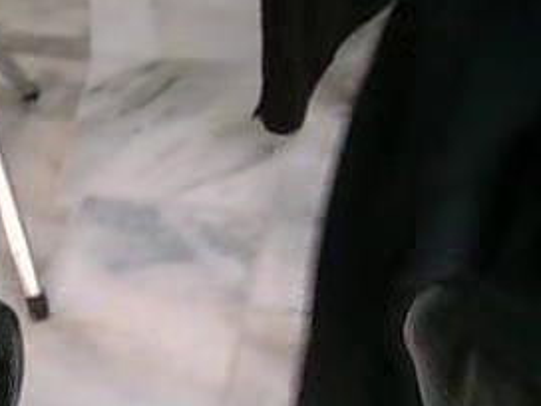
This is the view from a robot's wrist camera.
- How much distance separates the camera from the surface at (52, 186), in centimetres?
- Its depth is about 106.3 centimetres.
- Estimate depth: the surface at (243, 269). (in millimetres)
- That's 948 millimetres.
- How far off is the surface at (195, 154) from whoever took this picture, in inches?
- About 42.9 inches.
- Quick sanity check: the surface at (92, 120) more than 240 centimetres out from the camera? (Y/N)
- N
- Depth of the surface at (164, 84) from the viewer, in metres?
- Approximately 1.204 metres.
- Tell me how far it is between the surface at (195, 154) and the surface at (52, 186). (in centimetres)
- Roughly 19.9 centimetres in a straight line.
